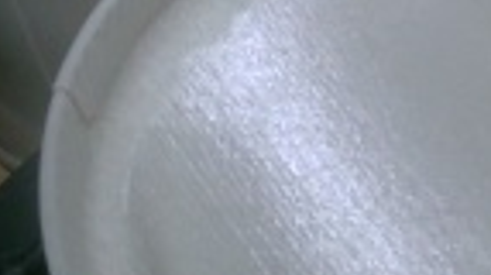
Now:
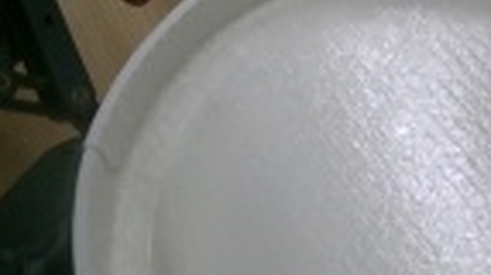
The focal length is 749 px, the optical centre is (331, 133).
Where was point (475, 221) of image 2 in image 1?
moved
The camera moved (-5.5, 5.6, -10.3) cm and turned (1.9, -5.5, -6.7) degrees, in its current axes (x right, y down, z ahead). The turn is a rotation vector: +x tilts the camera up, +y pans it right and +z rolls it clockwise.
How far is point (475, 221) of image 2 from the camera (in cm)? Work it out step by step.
In image 1: it moved, so can't triangulate
Estimated depth ≈ 7.7 cm
